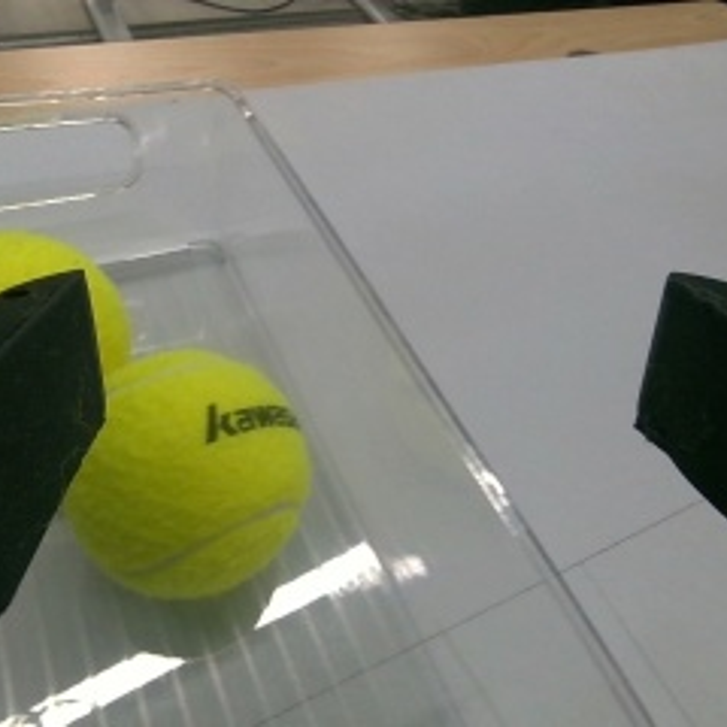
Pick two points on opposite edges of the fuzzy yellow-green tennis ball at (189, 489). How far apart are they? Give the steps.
Real span ≈ 6.2 cm
Endpoints: (152, 594), (235, 363)
Span in the image = √((235 − 152)² + (594 − 363)²) = 245 px
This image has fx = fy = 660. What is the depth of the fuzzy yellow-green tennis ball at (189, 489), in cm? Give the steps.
Depth = focal length × real span / span in the image = 660 × 6.2 / 245 = 16.7 cm
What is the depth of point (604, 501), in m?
0.24
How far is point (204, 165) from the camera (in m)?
0.26
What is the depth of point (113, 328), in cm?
19.5
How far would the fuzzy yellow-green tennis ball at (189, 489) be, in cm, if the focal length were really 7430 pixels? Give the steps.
Depth = focal length × real span / span in the image = 7430 × 6.2 / 245 = 188.0 cm
